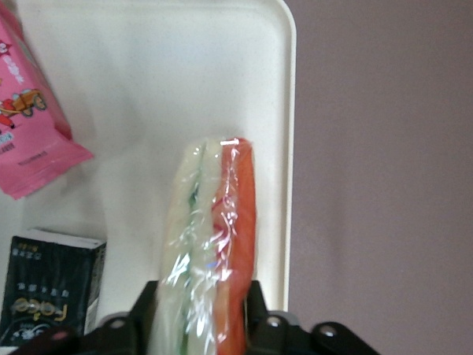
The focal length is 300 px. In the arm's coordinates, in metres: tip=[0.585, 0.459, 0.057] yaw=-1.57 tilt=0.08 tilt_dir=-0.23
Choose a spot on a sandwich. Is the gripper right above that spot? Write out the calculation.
Sandwich: pixel (209, 253)
Spot straight below the gripper: (205, 293)
Offset right in the picture ≈ 0.002 m
Offset up in the picture ≈ 0.023 m
Picture right, in the arm's axes = (cos(yaw), sin(yaw)) = (cos(-1.57), sin(-1.57)) = (0.001, -1.000)
Picture up, in the arm's axes = (-sin(yaw), cos(yaw)) = (1.000, 0.001)
Move = offset right · picture right + offset up · picture up = 0.002 · (0.001, -1.000) + 0.023 · (1.000, 0.001) = (0.023, -0.002) m
New position = tip + move = (0.585, 0.459) + (0.023, -0.002) = (0.608, 0.457) m
Distance to move = √(0.023² + (-0.002)²) = 0.023 m
Lined up (within 0.02 m)? 0.023 ≥ 0.02, so no
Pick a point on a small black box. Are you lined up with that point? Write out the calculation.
Small black box: pixel (47, 288)
Spot straight below the gripper: (205, 293)
Offset right in the picture ≈ -0.100 m
Offset up in the picture ≈ -0.008 m
Picture right, in the arm's axes = (cos(yaw), sin(yaw)) = (cos(-1.57), sin(-1.57)) = (0.001, -1.000)
Picture up, in the arm's axes = (-sin(yaw), cos(yaw)) = (1.000, 0.001)
Move = offset right · picture right + offset up · picture up = -0.100 · (0.001, -1.000) + (-0.008) · (1.000, 0.001) = (-0.008, 0.100) m
New position = tip + move = (0.585, 0.459) + (-0.008, 0.100) = (0.577, 0.559) m
Distance to move = √((-0.008)² + 0.100²) = 0.100 m
Lined up (within 0.02 m)? 0.100 ≥ 0.02, so no
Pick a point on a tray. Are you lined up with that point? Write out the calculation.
Tray: pixel (165, 86)
Spot straight below the gripper: (205, 293)
Offset right in the picture ≈ -0.029 m
Offset up in the picture ≈ 0.122 m
Picture right, in the arm's axes = (cos(yaw), sin(yaw)) = (cos(-1.57), sin(-1.57)) = (0.001, -1.000)
Picture up, in the arm's axes = (-sin(yaw), cos(yaw)) = (1.000, 0.001)
Move = offset right · picture right + offset up · picture up = -0.029 · (0.001, -1.000) + 0.122 · (1.000, 0.001) = (0.122, 0.029) m
New position = tip + move = (0.585, 0.459) + (0.122, 0.029) = (0.707, 0.488) m
Distance to move = √(0.122² + 0.029²) = 0.125 m
Lined up (within 0.02 m)? 0.125 ≥ 0.02, so no
